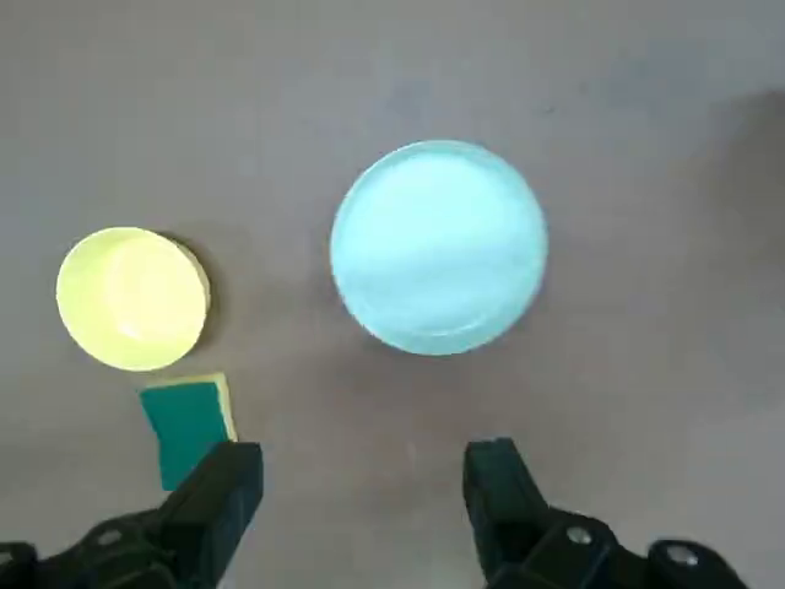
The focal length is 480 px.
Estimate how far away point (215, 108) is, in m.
0.396
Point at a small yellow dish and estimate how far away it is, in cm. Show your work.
Pixel: (131, 287)
Opposite edges: (109, 365), (153, 232)
Span in the image = sqrt((153 - 109)^2 + (365 - 232)^2) = 140 px
Real span ≈ 11.7 cm
Distance = focal length * real span / span in the image = 480 * 11.7 / 140 = 40.1 cm
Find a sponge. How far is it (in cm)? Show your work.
Pixel: (189, 410)
Opposite edges: (159, 437), (233, 419)
Span in the image = sqrt((233 - 159)^2 + (437 - 419)^2) = 76 px
Real span ≈ 7.2 cm
Distance = focal length * real span / span in the image = 480 * 7.2 / 76 = 45.5 cm
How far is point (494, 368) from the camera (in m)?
0.450
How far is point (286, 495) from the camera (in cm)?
46.8
